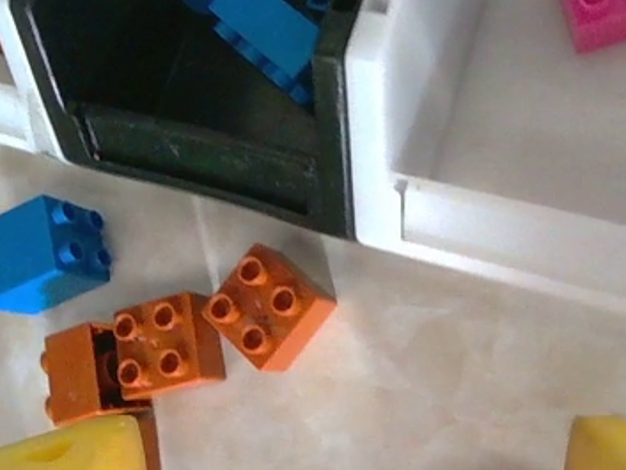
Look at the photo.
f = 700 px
3 inches: is the orange-brown brick @ [266, 309] wider than that? Return a boolean.
Answer: False
Distance from the blue lego @ [38, 256] to the orange-brown brick @ [266, 309]? Reply in plain English.
Answer: Close to 3.5 inches.
